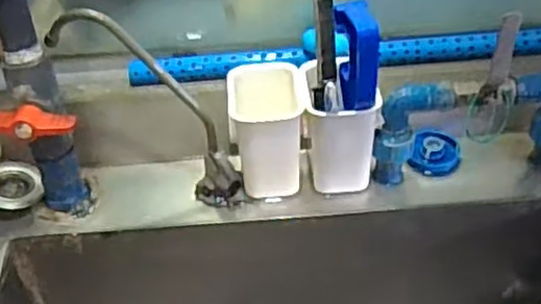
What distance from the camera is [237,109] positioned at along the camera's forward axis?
0.673 meters

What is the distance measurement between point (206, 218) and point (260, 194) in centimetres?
5.9

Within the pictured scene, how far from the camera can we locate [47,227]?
69.1 centimetres

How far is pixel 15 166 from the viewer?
0.740 meters

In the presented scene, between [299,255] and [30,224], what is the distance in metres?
0.510

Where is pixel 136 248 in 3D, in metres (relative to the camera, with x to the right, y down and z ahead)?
(-0.197, 0.141, 1.024)

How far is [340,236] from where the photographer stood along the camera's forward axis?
1.117 metres

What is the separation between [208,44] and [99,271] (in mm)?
403

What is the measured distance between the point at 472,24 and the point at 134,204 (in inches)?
16.05

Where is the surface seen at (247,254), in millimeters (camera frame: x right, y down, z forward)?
(-36, 159, 1093)

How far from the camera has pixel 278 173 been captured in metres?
0.704

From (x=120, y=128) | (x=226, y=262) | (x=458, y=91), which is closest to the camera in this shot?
(x=458, y=91)

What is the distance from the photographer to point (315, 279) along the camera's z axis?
110.7 centimetres

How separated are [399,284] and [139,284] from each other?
0.395m

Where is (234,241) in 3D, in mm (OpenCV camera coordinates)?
(-57, 138, 1092)

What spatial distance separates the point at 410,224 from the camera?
110.0 cm

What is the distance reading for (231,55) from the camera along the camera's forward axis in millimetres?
768

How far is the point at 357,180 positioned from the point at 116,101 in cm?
26.4

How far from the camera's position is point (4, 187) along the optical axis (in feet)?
2.407

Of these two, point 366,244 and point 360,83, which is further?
point 366,244

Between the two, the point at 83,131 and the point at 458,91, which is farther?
the point at 83,131

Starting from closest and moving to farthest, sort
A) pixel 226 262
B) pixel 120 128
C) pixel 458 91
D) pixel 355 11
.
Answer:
pixel 355 11
pixel 458 91
pixel 120 128
pixel 226 262
